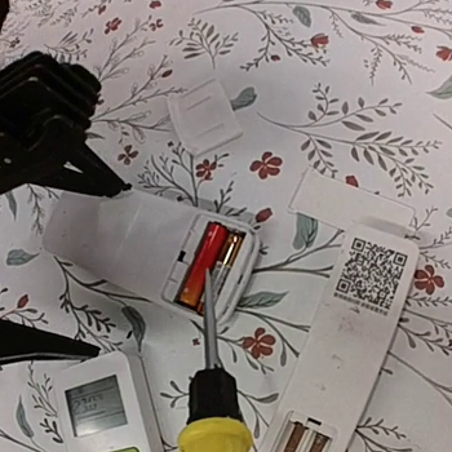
Tell me which way the black QR code should move sideways to be centred in the frame.
left
Is a gripper opening of 1.1 cm too small to fit around the black QR code? (Y/N)
Y
